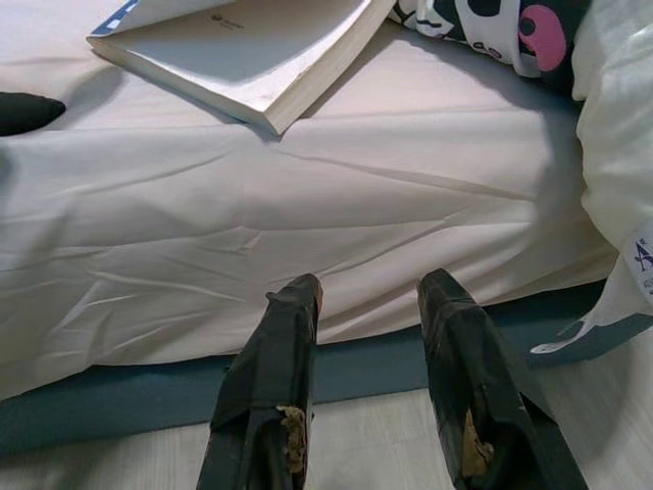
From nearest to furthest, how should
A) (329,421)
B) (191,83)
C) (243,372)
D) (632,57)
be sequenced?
1. (243,372)
2. (632,57)
3. (191,83)
4. (329,421)

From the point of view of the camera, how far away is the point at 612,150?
0.196 metres

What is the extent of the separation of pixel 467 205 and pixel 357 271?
0.082 meters

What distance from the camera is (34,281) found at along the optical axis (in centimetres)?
23.8

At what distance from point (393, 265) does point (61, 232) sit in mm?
197

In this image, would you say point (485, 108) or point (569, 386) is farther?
point (569, 386)

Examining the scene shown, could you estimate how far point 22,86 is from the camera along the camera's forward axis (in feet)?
0.710

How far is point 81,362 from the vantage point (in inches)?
12.10

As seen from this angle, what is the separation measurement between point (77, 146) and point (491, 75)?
0.775 ft

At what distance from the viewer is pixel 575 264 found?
1.063ft

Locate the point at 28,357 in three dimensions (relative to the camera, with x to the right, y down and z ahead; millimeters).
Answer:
(-203, 80, 284)

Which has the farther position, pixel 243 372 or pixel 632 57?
pixel 632 57

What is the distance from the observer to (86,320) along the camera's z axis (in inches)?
10.56

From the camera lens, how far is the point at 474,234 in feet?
0.894

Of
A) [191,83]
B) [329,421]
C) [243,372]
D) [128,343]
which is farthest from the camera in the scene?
[329,421]

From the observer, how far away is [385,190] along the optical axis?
24.1 cm

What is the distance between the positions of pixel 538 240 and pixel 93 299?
0.292 metres

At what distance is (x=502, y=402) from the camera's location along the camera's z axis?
2.47 inches

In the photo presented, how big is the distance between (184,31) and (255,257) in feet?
0.440

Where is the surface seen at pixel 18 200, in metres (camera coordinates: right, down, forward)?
(-0.152, -0.020, 0.206)

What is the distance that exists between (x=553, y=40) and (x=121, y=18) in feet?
0.760

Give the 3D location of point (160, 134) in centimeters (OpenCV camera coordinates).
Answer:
(-8.2, -5.3, 20.8)

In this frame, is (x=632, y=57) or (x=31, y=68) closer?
(x=632, y=57)
